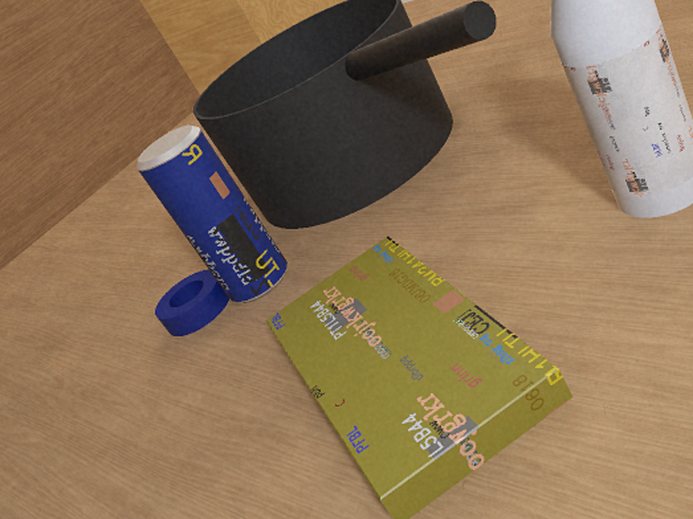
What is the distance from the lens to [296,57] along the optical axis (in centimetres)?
78.0

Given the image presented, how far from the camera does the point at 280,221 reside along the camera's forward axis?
0.690 m

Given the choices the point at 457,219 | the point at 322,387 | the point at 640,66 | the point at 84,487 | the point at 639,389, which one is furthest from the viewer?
the point at 457,219

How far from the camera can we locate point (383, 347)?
0.450 meters

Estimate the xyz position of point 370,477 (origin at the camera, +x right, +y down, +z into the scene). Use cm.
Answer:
(1.1, 10.1, 37.4)

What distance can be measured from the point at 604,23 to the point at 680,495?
227mm

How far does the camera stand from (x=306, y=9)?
67.06 inches

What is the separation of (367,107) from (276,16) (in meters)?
1.115

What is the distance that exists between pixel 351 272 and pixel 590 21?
219mm

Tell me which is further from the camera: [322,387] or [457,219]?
[457,219]

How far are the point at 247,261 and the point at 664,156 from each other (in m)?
0.298

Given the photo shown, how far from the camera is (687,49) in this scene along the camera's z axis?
600 mm

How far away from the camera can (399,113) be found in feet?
2.078

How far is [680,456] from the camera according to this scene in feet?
1.078

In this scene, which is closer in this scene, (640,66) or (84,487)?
(640,66)

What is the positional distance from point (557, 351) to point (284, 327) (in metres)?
0.183

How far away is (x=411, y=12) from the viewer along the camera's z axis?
3.421ft

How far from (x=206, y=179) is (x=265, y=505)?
0.239m

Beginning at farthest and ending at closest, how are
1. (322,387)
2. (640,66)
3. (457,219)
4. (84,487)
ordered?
1. (457,219)
2. (84,487)
3. (322,387)
4. (640,66)

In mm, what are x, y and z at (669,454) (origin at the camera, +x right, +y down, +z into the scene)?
(133, 80, 331)

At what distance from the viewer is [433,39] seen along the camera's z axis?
1.569 feet

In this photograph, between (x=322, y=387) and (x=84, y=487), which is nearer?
(x=322, y=387)

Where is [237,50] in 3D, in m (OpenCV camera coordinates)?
(-0.230, -0.442, 1.697)
